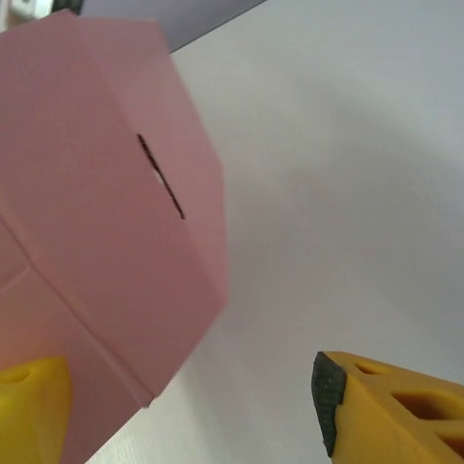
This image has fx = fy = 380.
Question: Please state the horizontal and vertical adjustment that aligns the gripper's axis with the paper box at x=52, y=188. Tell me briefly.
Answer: You'd move 3.6 cm left and 4.1 cm up.

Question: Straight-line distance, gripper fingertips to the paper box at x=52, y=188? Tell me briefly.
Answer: Looks like 5.8 cm.

